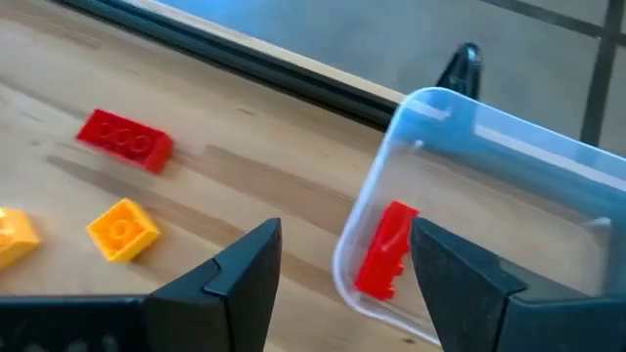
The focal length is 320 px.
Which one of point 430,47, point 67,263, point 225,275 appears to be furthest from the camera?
point 430,47

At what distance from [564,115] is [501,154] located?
1299mm

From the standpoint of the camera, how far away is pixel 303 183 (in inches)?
10.16

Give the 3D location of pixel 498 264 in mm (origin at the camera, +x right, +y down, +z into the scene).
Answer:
(41, 20, 72)

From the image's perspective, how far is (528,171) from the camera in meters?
0.245

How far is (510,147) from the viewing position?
0.727 ft

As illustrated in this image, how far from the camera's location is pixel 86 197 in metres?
0.251

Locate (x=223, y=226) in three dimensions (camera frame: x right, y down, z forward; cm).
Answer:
(-7.4, 3.8, 24.6)

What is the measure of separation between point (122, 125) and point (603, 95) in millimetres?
1672

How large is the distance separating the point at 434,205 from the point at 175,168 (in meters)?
0.213

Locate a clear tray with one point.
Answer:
(509, 147)

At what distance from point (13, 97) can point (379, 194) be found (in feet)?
1.089

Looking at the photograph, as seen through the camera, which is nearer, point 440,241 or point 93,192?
point 440,241

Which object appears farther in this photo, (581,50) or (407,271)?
(581,50)

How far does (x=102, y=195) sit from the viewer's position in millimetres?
252

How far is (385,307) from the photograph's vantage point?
0.228 m

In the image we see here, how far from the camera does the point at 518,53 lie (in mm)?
1322

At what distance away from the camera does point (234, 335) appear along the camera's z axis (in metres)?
0.062
